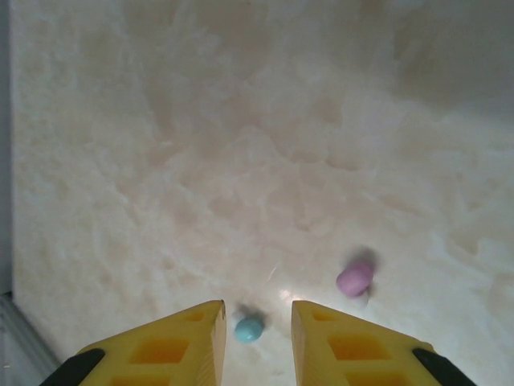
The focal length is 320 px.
Asked to hand over the left-hand one of the two as seen in the picture, which would you give, the blue bud at column 248, row 327 or the loose pink bud at column 356, row 277? the blue bud
If I tell you to grab whichever is farther left in the image, which do you take, the blue bud at column 248, row 327 or the loose pink bud at column 356, row 277? the blue bud
